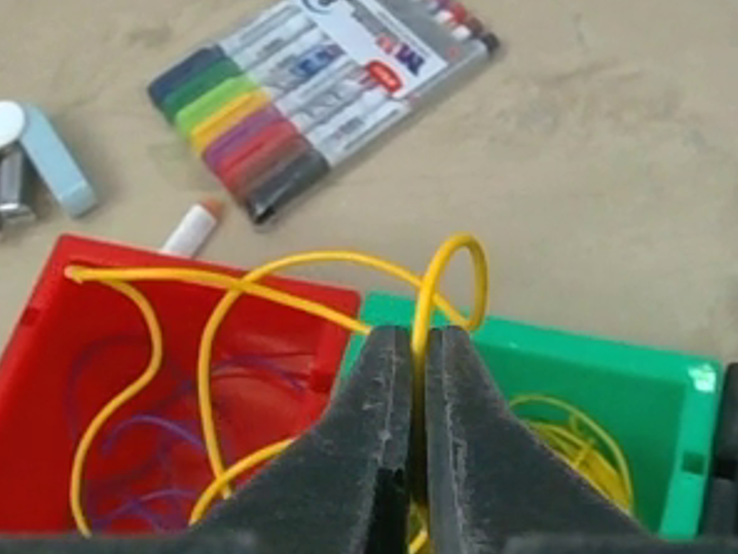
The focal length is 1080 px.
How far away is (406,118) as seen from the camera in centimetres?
48.8

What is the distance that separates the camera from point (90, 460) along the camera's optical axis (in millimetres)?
419

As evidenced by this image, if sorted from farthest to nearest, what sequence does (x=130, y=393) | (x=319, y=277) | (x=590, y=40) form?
(x=590, y=40), (x=319, y=277), (x=130, y=393)

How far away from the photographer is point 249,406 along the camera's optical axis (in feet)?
1.437

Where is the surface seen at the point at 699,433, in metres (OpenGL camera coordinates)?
(0.101, -0.047, -0.325)

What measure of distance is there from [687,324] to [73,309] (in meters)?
0.236

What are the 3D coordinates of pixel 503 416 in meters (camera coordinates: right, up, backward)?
(0.014, -0.014, -0.109)

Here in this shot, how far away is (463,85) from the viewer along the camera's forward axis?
1.632 feet

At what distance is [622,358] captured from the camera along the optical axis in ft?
1.118

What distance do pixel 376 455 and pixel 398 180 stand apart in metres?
0.389

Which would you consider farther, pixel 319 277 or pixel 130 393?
pixel 319 277

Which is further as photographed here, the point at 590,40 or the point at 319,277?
the point at 590,40

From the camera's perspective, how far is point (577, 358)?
0.344 metres

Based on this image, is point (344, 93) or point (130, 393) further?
point (344, 93)

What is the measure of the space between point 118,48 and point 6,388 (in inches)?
9.04

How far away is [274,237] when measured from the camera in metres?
0.480

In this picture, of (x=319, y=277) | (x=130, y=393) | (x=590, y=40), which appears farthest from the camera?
(x=590, y=40)

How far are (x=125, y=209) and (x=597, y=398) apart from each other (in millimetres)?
248

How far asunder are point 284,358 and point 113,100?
19.0 centimetres

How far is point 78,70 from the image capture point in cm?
54.6

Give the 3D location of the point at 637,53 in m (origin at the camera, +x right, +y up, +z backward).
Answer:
(0.124, 0.104, -0.490)

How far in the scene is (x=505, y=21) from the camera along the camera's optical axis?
1.682ft

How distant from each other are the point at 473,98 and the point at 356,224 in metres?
0.083
